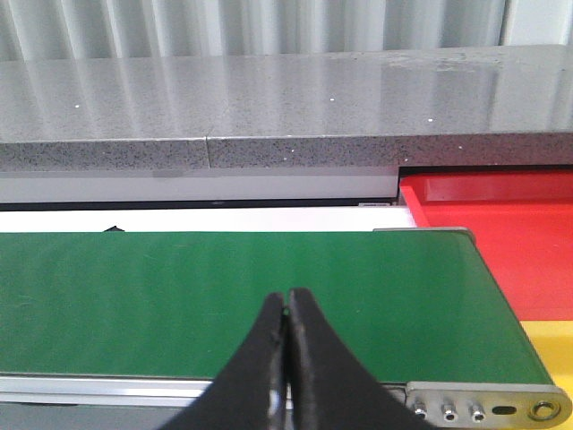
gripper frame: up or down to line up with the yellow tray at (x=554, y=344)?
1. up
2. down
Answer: 2.
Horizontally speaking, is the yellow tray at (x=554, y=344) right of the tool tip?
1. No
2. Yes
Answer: 2.
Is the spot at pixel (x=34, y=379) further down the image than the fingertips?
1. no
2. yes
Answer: 2.
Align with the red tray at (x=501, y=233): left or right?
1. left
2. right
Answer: 2.
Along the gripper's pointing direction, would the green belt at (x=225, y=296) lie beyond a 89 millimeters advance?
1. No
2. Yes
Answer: 2.
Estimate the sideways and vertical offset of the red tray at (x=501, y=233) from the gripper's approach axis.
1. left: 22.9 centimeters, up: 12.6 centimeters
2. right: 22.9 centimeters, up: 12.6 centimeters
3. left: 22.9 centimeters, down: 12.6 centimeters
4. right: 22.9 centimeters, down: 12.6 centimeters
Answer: 4.
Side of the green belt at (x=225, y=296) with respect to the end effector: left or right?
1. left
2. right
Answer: 1.
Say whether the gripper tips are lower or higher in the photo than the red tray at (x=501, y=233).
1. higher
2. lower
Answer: 2.
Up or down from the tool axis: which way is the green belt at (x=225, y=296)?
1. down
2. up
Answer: 1.
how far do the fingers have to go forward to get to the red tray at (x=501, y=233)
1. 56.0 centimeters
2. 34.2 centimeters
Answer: 2.
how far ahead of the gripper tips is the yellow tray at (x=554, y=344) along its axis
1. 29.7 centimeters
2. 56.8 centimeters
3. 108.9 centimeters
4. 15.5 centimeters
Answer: 4.
